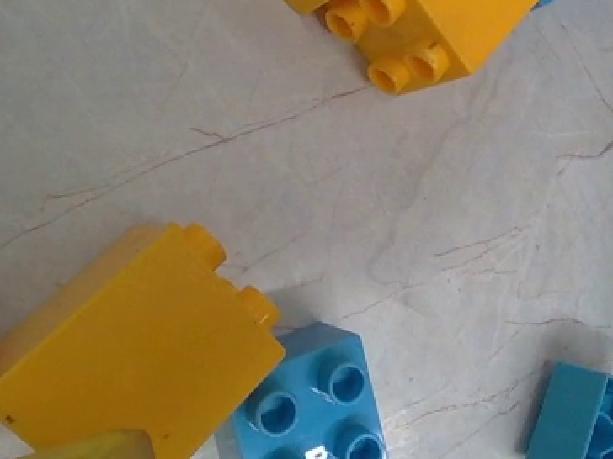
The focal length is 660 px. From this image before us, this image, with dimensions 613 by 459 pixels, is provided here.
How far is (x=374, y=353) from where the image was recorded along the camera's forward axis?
167 millimetres

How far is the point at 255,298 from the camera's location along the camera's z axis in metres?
0.123

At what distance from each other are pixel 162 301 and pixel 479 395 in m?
0.105

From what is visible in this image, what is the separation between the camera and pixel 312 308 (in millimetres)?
160

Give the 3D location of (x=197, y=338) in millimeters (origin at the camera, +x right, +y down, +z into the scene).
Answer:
(-18, 19, 116)

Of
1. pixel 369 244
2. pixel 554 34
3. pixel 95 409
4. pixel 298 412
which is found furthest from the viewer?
pixel 554 34

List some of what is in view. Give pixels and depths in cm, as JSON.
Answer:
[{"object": "yellow lego", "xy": [133, 348], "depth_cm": 11.2}, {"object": "blue eight-stud lego", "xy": [310, 458], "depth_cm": 13.9}]

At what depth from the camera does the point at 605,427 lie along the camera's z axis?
186mm

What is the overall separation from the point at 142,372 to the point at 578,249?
5.54 inches

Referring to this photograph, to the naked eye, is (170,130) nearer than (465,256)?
Yes

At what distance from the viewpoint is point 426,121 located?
172mm

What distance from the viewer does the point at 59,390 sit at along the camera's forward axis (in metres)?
0.107

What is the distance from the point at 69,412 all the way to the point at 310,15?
101 millimetres

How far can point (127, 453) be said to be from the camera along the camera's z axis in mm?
87

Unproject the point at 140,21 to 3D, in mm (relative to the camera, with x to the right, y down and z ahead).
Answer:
(-34, -44, 142)

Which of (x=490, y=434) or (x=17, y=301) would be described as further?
(x=490, y=434)

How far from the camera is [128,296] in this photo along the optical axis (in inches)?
4.39

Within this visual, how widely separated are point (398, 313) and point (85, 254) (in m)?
0.076
